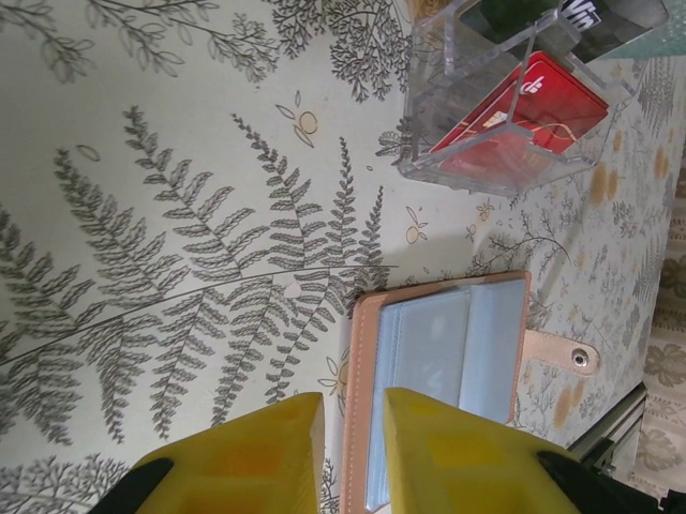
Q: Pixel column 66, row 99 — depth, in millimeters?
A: Somewhere near 95mm.
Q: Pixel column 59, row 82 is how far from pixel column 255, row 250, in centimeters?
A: Approximately 6.6cm.
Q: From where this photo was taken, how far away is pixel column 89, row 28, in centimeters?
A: 9.6cm from the camera.
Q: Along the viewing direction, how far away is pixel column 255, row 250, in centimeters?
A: About 13.5cm.
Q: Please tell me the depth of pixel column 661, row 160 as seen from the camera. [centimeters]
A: It's roughly 50.7cm from the lens.
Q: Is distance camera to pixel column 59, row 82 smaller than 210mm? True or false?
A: True
